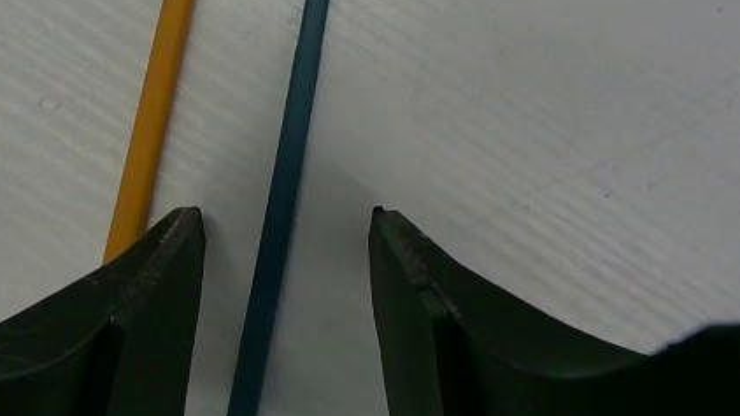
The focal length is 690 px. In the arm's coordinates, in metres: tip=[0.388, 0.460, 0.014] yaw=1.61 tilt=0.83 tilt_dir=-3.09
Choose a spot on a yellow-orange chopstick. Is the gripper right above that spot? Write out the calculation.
Yellow-orange chopstick: at (167, 55)
Spot straight below the gripper: (283, 223)
Gap right in the image ≈ -0.024 m
Gap up in the image ≈ 0.036 m
Image right, in the arm's axes = (cos(yaw), sin(yaw)) = (cos(1.61), sin(1.61)) = (-0.039, 0.999)
Image up, in the arm's axes = (-sin(yaw), cos(yaw)) = (-0.999, -0.039)
Move = gap right * image right + gap up * image up = -0.024 * (-0.039, 0.999) + 0.036 * (-0.999, -0.039) = (-0.035, -0.025) m
Target = tip + move = (0.388, 0.460) + (-0.035, -0.025) = (0.353, 0.435) m
Length of the move = sqrt((-0.035)^2 + (-0.025)^2) = 0.043 m
Lined up (within 0.02 m)? 0.043 >= 0.02, so no
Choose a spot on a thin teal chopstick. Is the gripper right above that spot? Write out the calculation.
Thin teal chopstick: at (276, 239)
Spot straight below the gripper: (283, 223)
Gap right in the image ≈ -0.001 m
Gap up in the image ≈ -0.004 m
Image right, in the arm's axes = (cos(yaw), sin(yaw)) = (cos(1.61), sin(1.61)) = (-0.039, 0.999)
Image up, in the arm's axes = (-sin(yaw), cos(yaw)) = (-0.999, -0.039)
Move = gap right * image right + gap up * image up = -0.001 * (-0.039, 0.999) + (-0.004) * (-0.999, -0.039) = (0.004, -0.001) m
Target = tip + move = (0.388, 0.460) + (0.004, -0.001) = (0.392, 0.459) m
Length of the move = sqrt(0.004^2 + (-0.001)^2) = 0.004 m
Lined up (within 0.02 m)? 0.004 < 0.02, so yes
